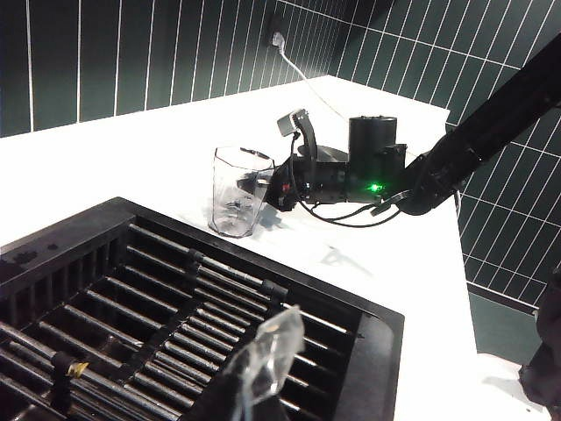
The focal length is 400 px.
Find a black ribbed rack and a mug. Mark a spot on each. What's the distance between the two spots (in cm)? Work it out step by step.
Black ribbed rack: pixel (150, 307), depth ≈ 47.3 cm
Mug: pixel (238, 192), depth ≈ 48.6 cm
Gap across the image ≈ 17.1 cm
Depth gap = 48.6 - 47.3 = 1.3 cm
Total distance = √(gap across the image² + depth gap²) = √(17.1² + 1.3²) = 17.1 cm
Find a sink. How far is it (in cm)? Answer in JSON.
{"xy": [377, 352], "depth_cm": 38.7}
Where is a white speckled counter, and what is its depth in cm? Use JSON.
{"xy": [124, 167], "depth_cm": 63.0}
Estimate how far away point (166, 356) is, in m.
0.410
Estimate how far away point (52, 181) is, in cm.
53.4
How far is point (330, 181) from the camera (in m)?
0.528
